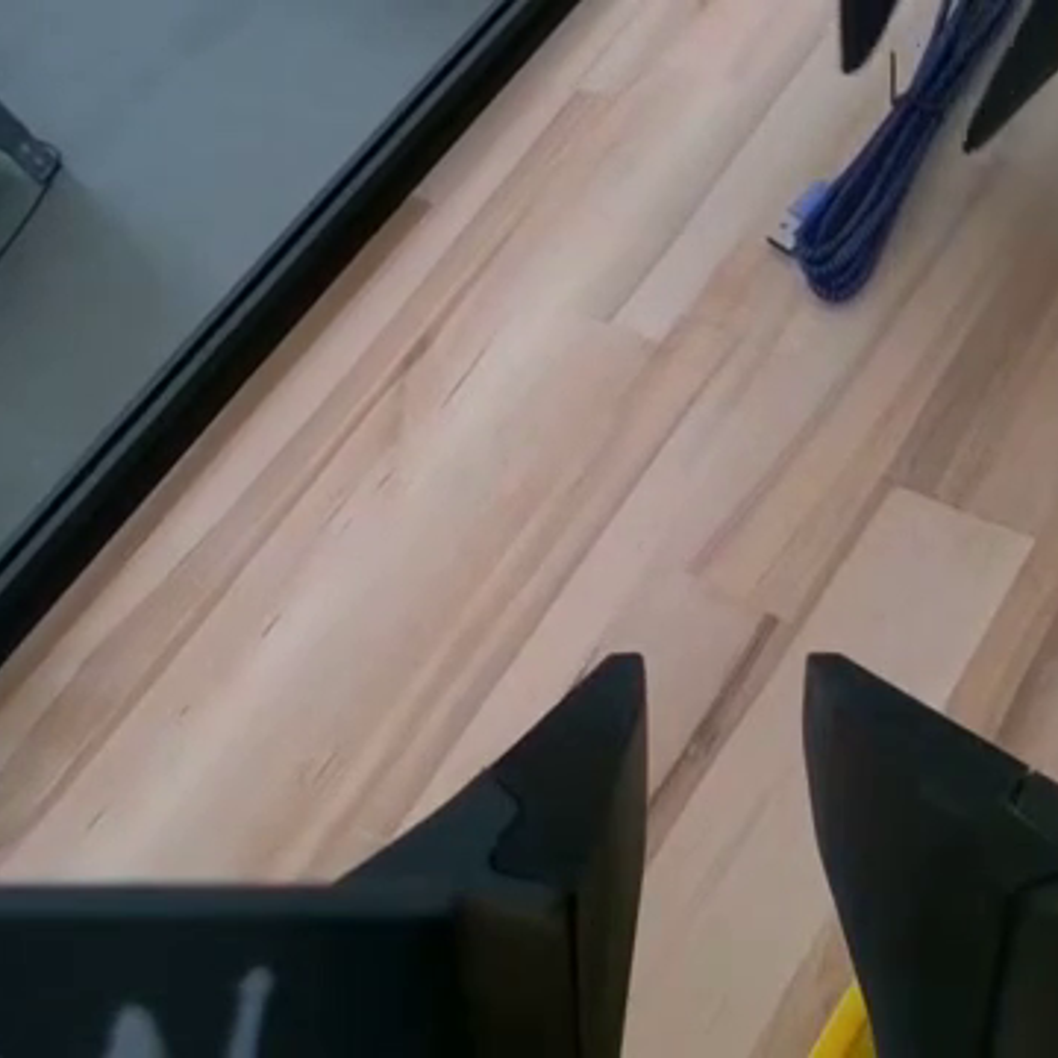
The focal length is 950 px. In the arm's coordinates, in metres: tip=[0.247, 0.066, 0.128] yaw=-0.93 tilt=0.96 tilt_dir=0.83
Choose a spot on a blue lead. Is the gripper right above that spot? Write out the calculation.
Blue lead: pixel (859, 189)
Spot straight below the gripper: (844, 937)
Gap right in the image ≈ 0.034 m
Gap up in the image ≈ 0.229 m
Image right, in the arm's axes = (cos(yaw), sin(yaw)) = (cos(-0.93), sin(-0.93)) = (0.598, -0.802)
Image up, in the arm's axes = (-sin(yaw), cos(yaw)) = (0.802, 0.598)
Move = gap right × image right + gap up × image up = 0.034 × (0.598, -0.802) + 0.229 × (0.802, 0.598) = (0.204, 0.110) m
New position = tip + move = (0.247, 0.066) + (0.204, 0.110) = (0.451, 0.176) m
Distance to move = √(0.204² + 0.110²) = 0.232 m
Lined up (within 0.02 m)? 0.232 ≥ 0.02, so no
